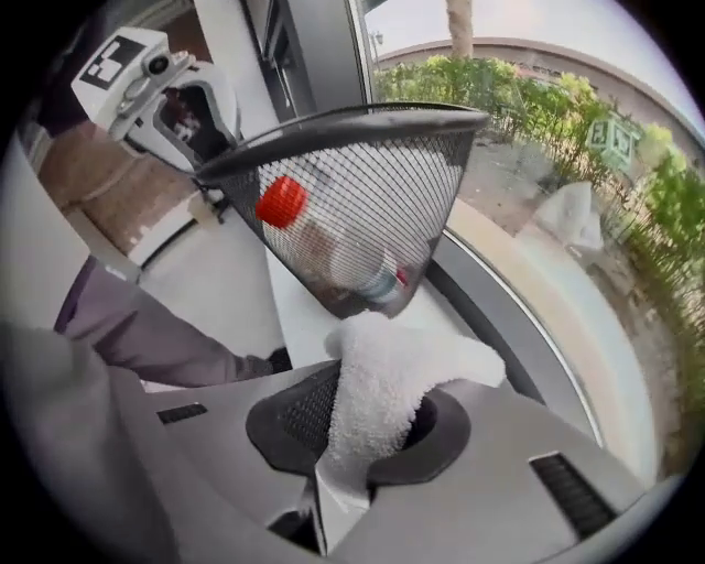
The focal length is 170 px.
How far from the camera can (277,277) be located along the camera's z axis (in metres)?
0.365

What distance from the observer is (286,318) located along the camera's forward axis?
30.1cm

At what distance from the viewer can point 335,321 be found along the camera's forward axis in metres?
0.291

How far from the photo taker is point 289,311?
1.020ft

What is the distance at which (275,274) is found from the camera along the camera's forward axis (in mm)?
369

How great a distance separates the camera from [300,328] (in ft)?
0.943

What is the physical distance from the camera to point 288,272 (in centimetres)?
37.0
